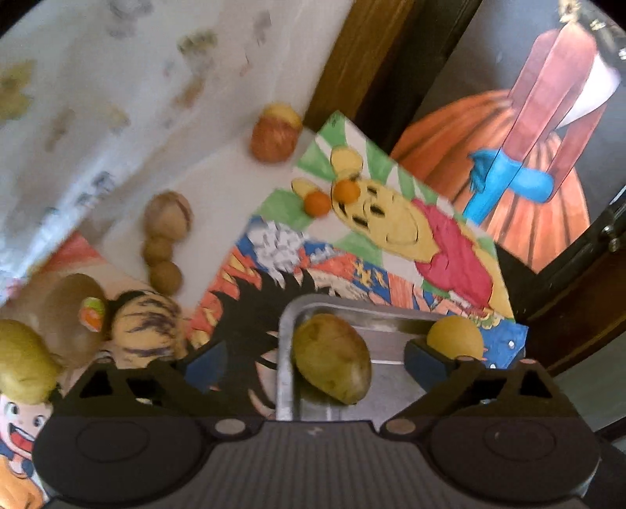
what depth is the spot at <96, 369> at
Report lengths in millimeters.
72 millimeters
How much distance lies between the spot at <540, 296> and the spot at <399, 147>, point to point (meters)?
0.692 meters
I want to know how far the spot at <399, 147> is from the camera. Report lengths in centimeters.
62.9 centimeters
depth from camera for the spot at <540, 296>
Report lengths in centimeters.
76.5 centimeters
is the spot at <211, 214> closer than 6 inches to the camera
no
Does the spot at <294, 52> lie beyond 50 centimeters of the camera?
no
